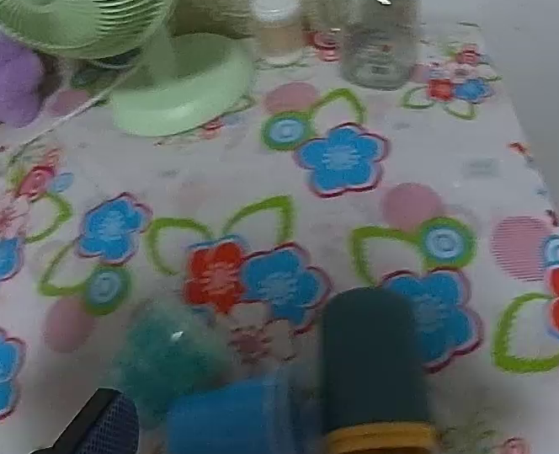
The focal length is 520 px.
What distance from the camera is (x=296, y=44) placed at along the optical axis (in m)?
0.572

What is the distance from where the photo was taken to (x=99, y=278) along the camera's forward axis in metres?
0.438

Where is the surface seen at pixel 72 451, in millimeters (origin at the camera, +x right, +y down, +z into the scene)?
(-41, 41, 87)

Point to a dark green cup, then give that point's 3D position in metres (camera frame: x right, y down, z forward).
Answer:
[372,369], at (0.055, 0.085, 0.299)

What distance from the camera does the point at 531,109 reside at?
28.40 inches

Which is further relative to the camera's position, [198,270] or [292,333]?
[198,270]

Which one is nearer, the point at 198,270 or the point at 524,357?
the point at 524,357

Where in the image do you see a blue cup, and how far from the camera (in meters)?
[236, 432], 0.276 meters

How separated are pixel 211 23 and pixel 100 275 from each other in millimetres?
361

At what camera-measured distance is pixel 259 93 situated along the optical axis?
55.5cm

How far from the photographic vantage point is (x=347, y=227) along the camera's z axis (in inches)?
16.84

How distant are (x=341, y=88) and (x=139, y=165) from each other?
226 mm

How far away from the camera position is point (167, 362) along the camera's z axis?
0.312 meters

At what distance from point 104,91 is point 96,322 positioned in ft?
0.970

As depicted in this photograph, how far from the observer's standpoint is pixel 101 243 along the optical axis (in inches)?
18.22

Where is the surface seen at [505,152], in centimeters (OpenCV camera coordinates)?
(21.0, -7.2, 45.1)

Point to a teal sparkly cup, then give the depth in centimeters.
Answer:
(165,347), 31.4 centimeters

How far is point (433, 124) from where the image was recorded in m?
0.487

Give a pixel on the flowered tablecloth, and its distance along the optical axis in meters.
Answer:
(372, 175), 0.457 meters

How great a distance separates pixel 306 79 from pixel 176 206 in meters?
0.208

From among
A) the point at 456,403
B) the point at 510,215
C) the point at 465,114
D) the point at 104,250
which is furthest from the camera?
the point at 465,114
